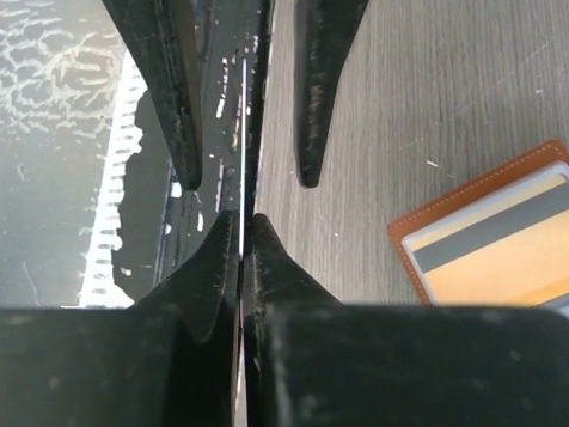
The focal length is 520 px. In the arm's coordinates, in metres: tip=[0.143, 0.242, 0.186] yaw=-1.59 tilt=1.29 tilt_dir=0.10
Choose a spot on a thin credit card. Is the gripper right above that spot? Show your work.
Thin credit card: at (519, 250)
Going straight down, the gripper lands at: (365, 300)
Error right in the picture: about 0.084 m
Error up in the picture: about 0.018 m
Picture right, in the arm's axes = (cos(yaw), sin(yaw)) = (cos(-1.59), sin(-1.59)) = (-0.019, -1.000)
Picture up, in the arm's axes = (-sin(yaw), cos(yaw)) = (1.000, -0.019)
Move = error right * picture right + error up * picture up = 0.084 * (-0.019, -1.000) + 0.018 * (1.000, -0.019) = (0.016, -0.084) m
New position = tip + move = (0.143, 0.242) + (0.016, -0.084) = (0.159, 0.158) m
Distance to move = sqrt(0.016^2 + (-0.084)^2) = 0.086 m
Lined up (within 0.02 m)? 0.086 >= 0.02, so no
